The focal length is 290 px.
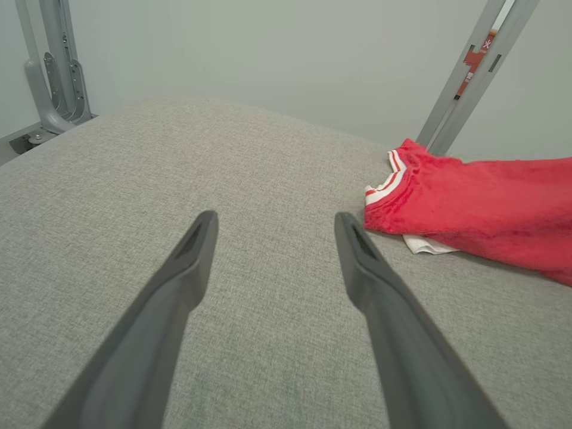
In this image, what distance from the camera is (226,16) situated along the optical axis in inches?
25.40

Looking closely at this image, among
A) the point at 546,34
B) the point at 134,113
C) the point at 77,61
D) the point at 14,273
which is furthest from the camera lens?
the point at 77,61

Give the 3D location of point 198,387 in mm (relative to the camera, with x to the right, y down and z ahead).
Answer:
(-47, 94, 156)

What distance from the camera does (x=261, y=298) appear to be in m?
0.197

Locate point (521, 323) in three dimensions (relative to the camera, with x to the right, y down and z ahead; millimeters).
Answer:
(175, 82, 224)

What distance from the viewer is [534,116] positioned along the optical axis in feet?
2.069

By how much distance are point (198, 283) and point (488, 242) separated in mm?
258

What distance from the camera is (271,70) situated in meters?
0.696

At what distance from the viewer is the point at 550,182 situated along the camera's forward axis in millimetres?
301

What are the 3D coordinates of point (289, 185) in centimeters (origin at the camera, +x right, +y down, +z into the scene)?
(0.3, -2.9, 29.1)

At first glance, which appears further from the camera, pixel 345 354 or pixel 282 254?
pixel 282 254

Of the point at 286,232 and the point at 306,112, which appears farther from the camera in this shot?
the point at 306,112

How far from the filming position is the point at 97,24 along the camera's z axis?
0.710 m

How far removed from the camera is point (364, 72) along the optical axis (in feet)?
2.164

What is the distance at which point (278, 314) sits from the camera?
191 millimetres

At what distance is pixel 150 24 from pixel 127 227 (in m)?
0.715

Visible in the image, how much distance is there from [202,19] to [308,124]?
1.497 ft

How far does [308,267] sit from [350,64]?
592 mm

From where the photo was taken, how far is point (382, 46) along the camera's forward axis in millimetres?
622

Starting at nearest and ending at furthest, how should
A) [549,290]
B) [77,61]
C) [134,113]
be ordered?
[549,290]
[134,113]
[77,61]

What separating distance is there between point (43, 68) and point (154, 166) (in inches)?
30.59

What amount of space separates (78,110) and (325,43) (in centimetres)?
77.6

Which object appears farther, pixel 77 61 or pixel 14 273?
pixel 77 61
